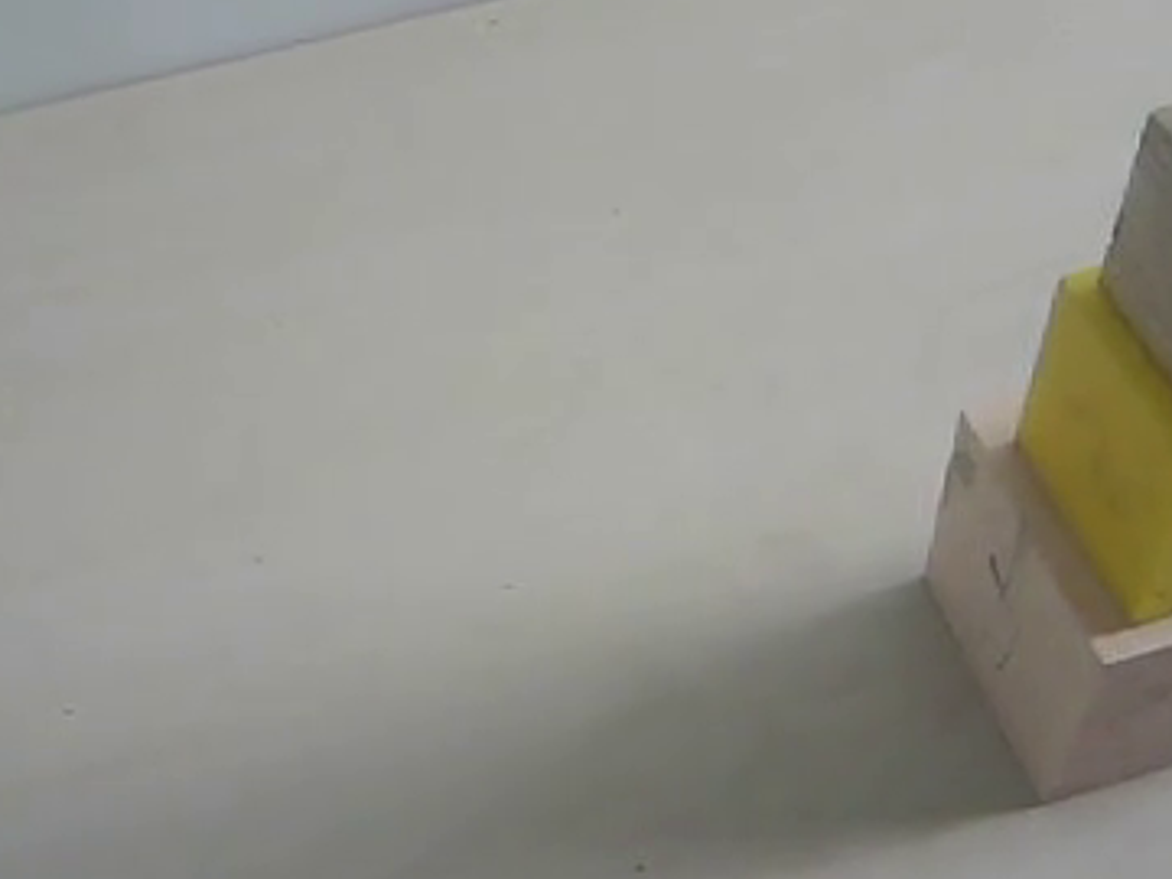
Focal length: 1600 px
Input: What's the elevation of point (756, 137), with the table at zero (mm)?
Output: 0 mm
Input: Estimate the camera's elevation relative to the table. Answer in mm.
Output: 402 mm
